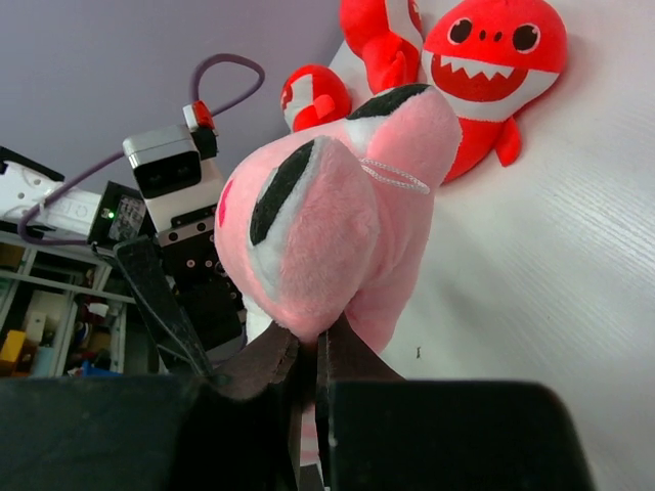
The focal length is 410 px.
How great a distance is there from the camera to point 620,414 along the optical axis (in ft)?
0.884

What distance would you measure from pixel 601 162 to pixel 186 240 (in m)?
0.332

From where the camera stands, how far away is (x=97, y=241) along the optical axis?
315 mm

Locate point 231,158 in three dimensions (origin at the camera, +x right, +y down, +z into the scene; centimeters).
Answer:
(-21.3, -19.7, 88.0)

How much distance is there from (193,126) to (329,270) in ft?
0.654

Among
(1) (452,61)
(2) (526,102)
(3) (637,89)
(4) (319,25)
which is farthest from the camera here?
(4) (319,25)

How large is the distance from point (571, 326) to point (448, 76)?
0.803 ft

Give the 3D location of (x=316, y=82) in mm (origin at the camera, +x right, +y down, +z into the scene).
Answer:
(-19, -252, 610)

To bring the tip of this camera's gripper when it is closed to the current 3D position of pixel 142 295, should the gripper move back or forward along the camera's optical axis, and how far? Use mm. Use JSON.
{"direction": "forward", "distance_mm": 100}

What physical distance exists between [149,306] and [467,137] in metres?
0.320

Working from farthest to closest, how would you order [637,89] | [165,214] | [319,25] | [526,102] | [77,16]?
[319,25], [77,16], [526,102], [637,89], [165,214]

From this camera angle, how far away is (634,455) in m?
0.258

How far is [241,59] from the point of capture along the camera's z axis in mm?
764

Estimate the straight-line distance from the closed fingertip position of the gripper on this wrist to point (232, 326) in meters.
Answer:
0.173

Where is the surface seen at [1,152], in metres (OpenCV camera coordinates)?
(-0.357, -0.104, 0.435)

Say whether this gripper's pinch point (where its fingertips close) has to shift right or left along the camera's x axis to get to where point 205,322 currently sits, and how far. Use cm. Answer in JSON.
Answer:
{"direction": "left", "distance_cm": 8.6}

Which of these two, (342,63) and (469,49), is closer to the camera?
(469,49)

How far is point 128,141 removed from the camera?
250 millimetres

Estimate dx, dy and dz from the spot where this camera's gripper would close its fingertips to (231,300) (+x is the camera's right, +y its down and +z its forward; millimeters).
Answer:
(-67, 19, 151)

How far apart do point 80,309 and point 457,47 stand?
339.0 centimetres

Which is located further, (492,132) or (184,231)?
(492,132)

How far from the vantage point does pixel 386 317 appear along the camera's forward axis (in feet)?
0.499

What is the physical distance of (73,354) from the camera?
9.099 feet

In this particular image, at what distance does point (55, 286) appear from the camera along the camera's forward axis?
9.751 feet

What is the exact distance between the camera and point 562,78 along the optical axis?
37.6 centimetres

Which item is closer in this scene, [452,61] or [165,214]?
[165,214]

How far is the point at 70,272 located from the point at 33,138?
9.416 ft
